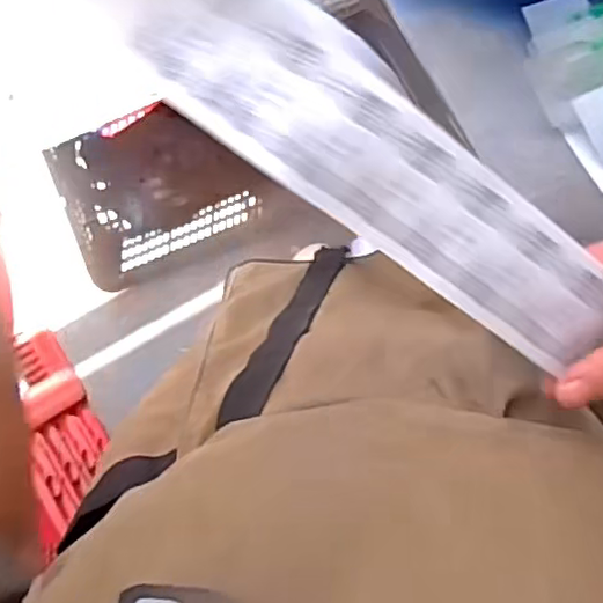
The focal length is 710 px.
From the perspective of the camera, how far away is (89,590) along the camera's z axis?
0.209 m

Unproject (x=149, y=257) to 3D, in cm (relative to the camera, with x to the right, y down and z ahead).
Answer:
(-30.6, -9.6, 143.1)

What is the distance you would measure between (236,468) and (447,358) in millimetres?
176

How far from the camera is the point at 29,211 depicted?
4.859 feet

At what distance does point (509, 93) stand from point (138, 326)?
1.109 meters

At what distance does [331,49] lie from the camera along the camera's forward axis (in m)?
0.242

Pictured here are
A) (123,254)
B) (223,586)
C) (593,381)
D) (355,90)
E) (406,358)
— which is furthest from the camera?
(123,254)

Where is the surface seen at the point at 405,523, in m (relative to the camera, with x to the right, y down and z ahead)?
(0.035, 0.072, 0.248)

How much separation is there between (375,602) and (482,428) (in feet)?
0.402

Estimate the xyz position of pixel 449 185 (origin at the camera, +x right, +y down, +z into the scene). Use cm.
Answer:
(5.8, -4.6, 27.2)

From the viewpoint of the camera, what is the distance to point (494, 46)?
467 millimetres

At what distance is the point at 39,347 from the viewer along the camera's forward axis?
145.0cm

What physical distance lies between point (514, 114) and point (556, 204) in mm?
71

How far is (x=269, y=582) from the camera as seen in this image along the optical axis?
22.2cm

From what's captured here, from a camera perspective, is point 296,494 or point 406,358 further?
point 406,358

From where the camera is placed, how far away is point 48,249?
1.508 meters

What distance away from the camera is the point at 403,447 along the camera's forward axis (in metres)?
0.292

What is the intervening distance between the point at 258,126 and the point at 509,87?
0.285m

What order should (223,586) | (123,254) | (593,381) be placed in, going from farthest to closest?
(123,254) → (593,381) → (223,586)

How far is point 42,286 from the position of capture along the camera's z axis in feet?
4.972

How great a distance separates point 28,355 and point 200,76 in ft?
4.421

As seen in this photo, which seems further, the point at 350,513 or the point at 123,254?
the point at 123,254

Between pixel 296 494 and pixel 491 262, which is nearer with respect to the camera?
pixel 296 494
